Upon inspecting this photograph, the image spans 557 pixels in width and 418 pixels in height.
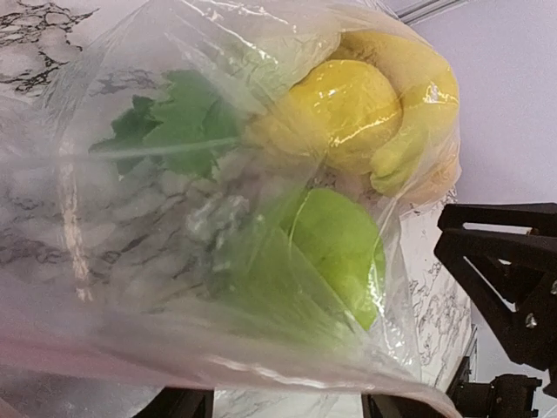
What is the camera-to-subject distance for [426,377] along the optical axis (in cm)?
29.9

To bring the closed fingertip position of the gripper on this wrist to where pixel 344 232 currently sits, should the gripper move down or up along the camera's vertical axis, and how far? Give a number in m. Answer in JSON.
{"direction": "up", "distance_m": 0.045}

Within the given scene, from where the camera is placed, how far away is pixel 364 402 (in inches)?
3.25

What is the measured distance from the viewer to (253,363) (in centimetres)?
13.5

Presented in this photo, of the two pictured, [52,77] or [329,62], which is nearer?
[52,77]

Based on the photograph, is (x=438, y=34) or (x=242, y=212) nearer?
(x=242, y=212)

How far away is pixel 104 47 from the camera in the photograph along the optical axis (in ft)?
0.350

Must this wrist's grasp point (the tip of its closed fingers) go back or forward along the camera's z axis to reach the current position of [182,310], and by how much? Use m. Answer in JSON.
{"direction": "forward", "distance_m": 0.026}

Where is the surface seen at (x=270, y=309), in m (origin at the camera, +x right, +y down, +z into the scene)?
(-0.007, 0.048, 0.144)

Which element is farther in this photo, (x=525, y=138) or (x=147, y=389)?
(x=525, y=138)

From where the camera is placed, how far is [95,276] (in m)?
0.096

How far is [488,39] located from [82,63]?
70.1 cm

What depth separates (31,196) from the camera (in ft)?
0.269

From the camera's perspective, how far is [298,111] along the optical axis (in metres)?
0.158

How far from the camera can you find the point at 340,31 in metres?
0.169

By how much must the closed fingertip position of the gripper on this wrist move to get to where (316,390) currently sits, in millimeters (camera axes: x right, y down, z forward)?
(19, 57, 69)

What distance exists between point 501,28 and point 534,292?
63.6 cm

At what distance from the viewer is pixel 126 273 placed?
106 mm

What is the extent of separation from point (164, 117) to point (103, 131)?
31mm

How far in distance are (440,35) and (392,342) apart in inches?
25.47

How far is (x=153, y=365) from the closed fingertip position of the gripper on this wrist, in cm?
5.6

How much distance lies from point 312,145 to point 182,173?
0.250ft

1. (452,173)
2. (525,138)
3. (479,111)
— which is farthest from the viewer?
(479,111)

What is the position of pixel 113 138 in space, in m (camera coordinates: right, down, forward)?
(-0.073, -0.033, 0.109)

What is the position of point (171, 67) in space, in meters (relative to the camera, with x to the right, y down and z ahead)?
(-0.058, -0.077, 0.133)

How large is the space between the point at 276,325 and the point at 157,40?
0.163 metres

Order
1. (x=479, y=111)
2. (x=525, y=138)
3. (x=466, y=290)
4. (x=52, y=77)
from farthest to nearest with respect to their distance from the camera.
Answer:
(x=479, y=111) → (x=525, y=138) → (x=466, y=290) → (x=52, y=77)
